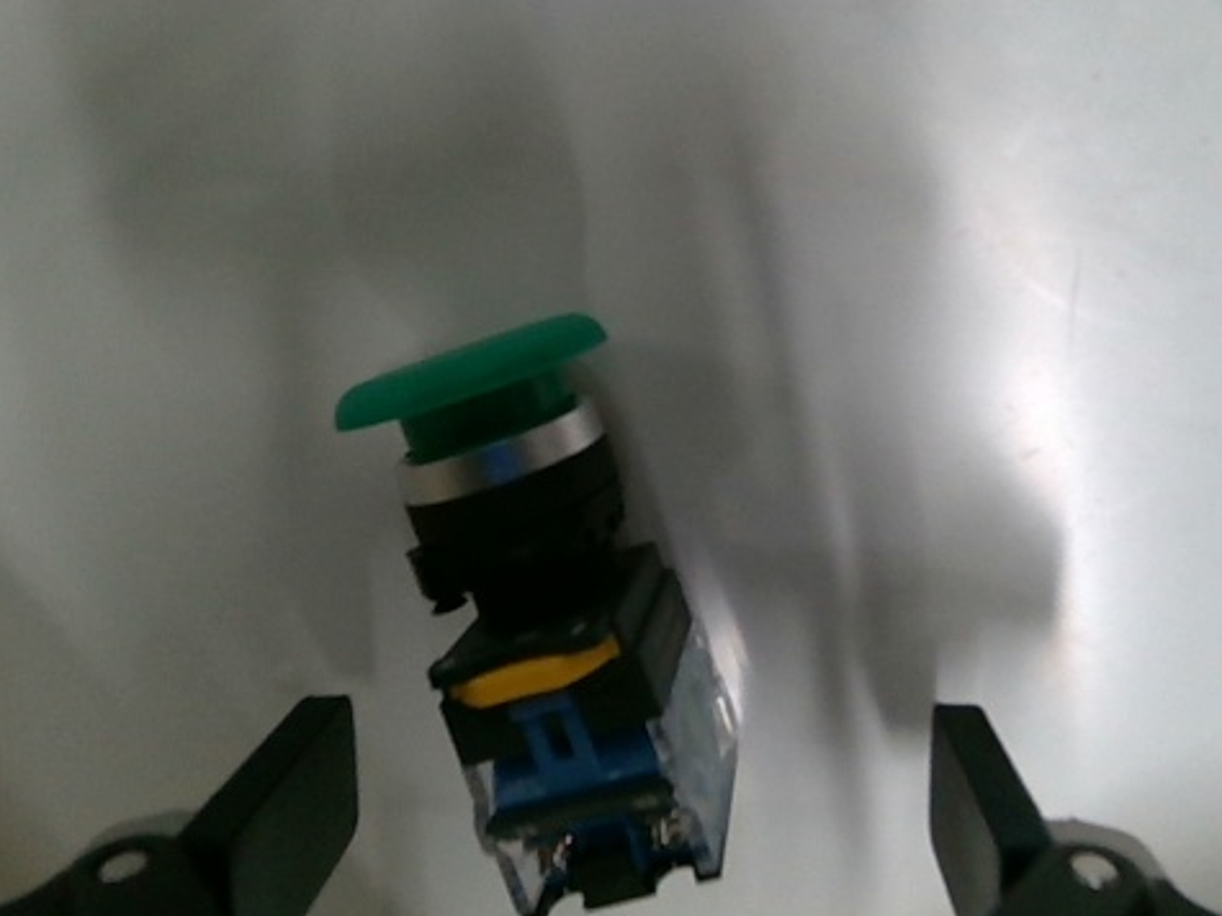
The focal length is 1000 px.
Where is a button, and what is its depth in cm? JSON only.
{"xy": [531, 595], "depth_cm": 13.7}
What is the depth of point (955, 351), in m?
0.16
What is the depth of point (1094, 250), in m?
0.15
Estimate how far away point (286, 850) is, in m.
0.13
